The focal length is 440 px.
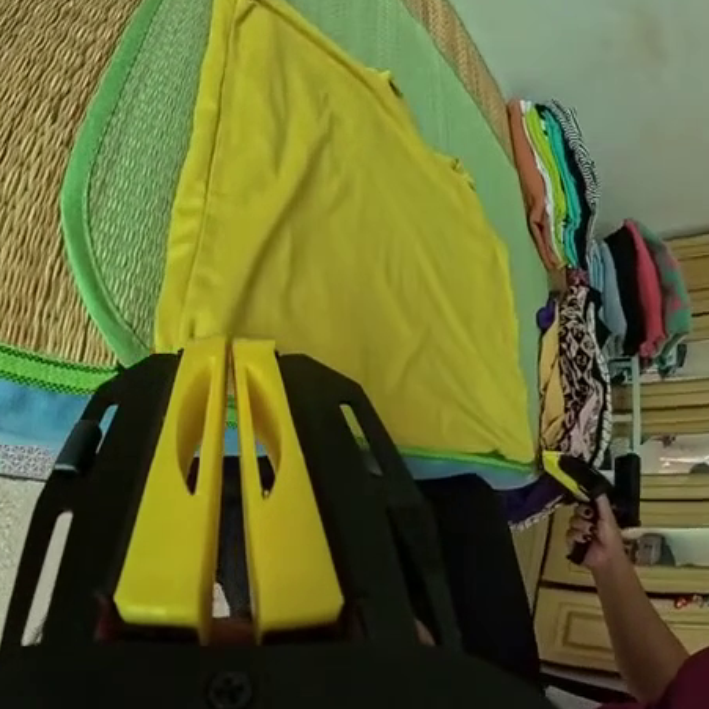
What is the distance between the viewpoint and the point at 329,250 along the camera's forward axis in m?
0.41

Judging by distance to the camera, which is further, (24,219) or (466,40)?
(466,40)

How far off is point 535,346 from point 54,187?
3.797 feet

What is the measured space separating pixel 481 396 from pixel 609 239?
1532 millimetres

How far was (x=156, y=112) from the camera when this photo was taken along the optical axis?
0.928 ft

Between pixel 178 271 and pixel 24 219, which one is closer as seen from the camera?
pixel 24 219

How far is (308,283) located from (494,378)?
487 millimetres

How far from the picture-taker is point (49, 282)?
0.692 ft

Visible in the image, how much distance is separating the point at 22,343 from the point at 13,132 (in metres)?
0.14

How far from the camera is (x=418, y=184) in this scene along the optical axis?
603 mm

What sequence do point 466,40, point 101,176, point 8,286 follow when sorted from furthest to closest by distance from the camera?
point 466,40 > point 101,176 > point 8,286

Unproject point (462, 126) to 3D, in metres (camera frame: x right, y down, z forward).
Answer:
(0.255, -0.479, 0.888)

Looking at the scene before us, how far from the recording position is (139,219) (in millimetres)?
262

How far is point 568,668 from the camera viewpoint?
1924 millimetres

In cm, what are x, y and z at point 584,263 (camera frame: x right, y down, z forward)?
(78.5, -29.6, 141.2)

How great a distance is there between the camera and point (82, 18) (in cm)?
23.3

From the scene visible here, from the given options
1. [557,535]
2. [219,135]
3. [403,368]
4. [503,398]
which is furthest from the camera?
[557,535]

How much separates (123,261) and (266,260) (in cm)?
11.8

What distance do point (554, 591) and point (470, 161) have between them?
213.0 centimetres

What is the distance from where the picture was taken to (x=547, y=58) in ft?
3.94

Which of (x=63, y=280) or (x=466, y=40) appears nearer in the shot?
(x=63, y=280)

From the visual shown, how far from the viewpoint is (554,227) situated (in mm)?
1270

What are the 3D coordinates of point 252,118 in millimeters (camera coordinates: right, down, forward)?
(-79, -206, 345)
